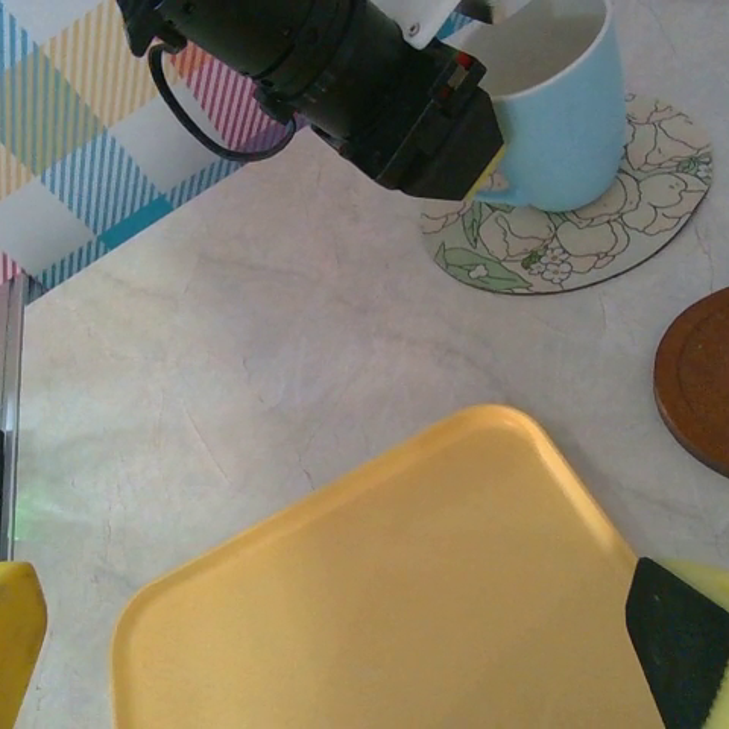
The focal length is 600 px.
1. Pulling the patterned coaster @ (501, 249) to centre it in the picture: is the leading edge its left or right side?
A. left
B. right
A
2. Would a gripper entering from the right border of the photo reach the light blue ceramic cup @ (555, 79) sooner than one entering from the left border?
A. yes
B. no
A
